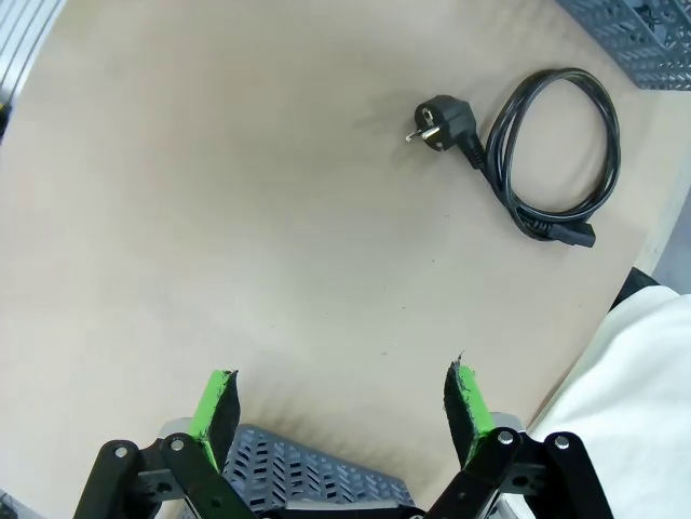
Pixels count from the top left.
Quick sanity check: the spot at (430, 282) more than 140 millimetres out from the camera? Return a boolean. true
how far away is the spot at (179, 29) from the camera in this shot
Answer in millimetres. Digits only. 235
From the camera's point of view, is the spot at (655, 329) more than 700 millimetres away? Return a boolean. false
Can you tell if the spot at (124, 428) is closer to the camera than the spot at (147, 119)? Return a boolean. false
